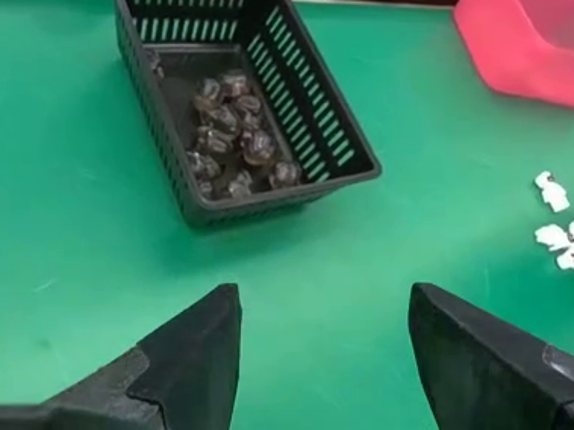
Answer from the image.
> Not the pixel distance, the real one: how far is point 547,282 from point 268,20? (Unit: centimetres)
27.3 centimetres
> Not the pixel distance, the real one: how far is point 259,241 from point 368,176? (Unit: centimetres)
7.1 centimetres
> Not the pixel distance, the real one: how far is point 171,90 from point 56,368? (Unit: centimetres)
16.5 centimetres
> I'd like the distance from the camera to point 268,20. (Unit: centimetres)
30.3 centimetres
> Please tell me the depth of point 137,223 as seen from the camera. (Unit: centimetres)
25.1 centimetres
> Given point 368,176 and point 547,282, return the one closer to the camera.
point 368,176
